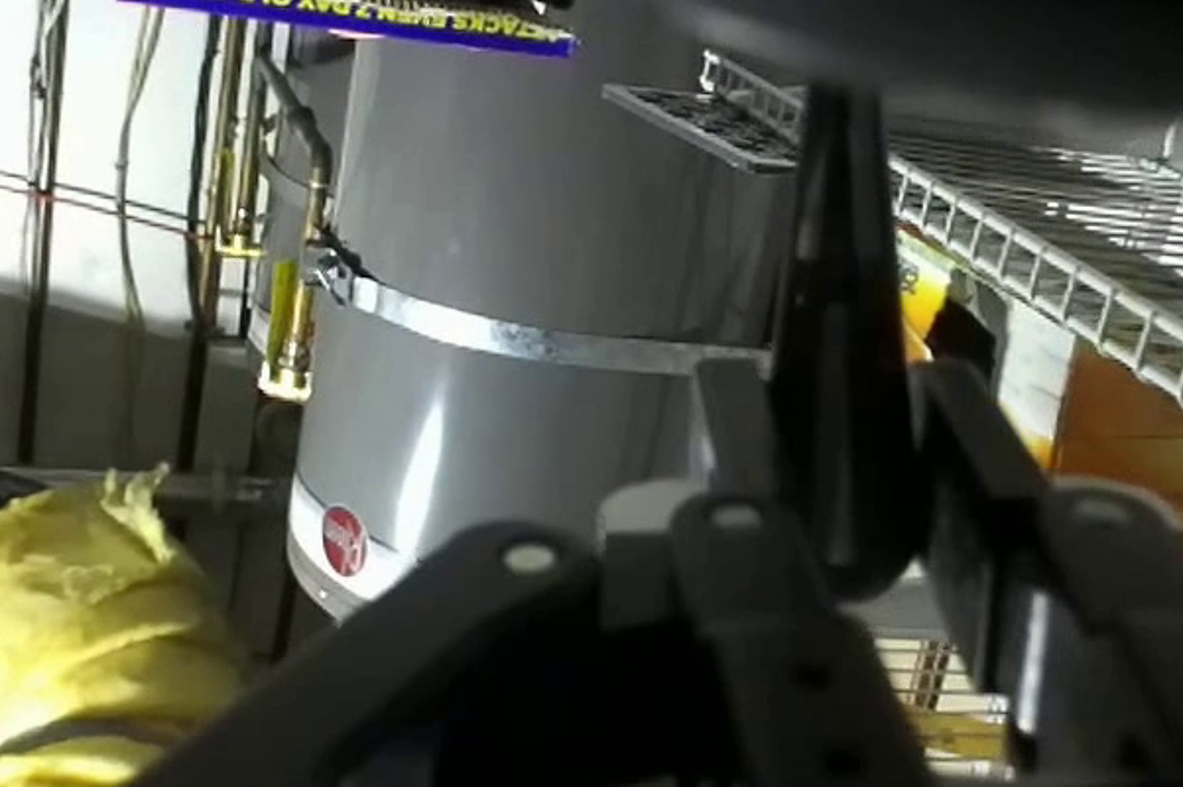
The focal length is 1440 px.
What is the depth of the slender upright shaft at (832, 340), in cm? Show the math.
True size ≈ 1.5 cm
Edge pixels: (774, 347), (904, 332)
Size in pixels = √((904 − 774)² + (347 − 332)²) = 131 px
Depth = focal length × true size / size in pixels = 1440 × 1.5 / 131 = 16.5 cm
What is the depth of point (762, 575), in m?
0.118
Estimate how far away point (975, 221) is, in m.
0.640
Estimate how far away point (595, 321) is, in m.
1.405
